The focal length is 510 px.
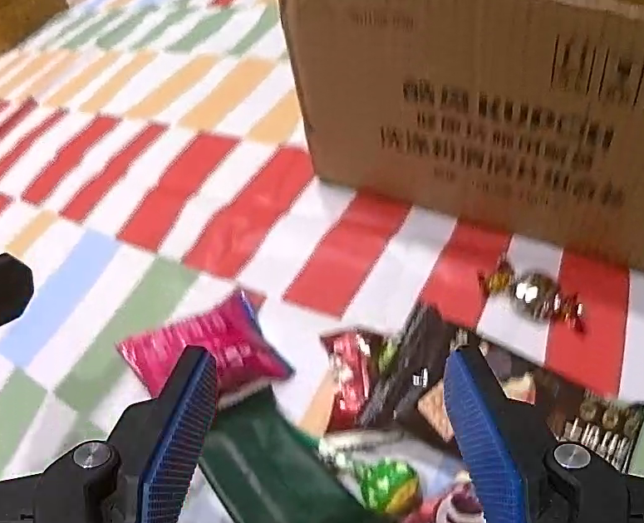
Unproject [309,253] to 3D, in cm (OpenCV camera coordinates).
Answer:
(-0.7, -0.5, 29.9)

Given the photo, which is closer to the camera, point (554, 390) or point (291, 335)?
point (554, 390)

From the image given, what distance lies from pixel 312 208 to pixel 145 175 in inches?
5.57

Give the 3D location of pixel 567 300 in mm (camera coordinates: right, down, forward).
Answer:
(124, 22, 238)

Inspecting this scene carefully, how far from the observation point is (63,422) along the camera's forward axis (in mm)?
251

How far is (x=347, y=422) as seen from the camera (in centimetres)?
21.9

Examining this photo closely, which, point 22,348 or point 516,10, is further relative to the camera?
point 22,348

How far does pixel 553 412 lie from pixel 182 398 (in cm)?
16.2

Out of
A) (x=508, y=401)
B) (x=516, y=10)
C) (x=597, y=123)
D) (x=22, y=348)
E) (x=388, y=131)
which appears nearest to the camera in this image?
(x=508, y=401)

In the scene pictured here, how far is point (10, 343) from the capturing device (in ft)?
0.95

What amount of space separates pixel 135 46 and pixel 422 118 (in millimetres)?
424

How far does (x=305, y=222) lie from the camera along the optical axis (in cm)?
31.4

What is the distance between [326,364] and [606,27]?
19.9 cm

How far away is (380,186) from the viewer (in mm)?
305

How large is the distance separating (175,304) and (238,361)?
0.07m

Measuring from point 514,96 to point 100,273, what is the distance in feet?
0.88

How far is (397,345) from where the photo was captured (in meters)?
0.23

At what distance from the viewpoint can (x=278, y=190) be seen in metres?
0.34

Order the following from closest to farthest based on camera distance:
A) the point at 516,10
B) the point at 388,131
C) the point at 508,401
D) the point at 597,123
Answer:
the point at 508,401
the point at 516,10
the point at 597,123
the point at 388,131

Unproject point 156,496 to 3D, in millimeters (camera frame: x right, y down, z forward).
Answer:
(-29, 41, 79)

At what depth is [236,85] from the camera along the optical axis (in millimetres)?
429

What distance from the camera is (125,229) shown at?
0.34 m
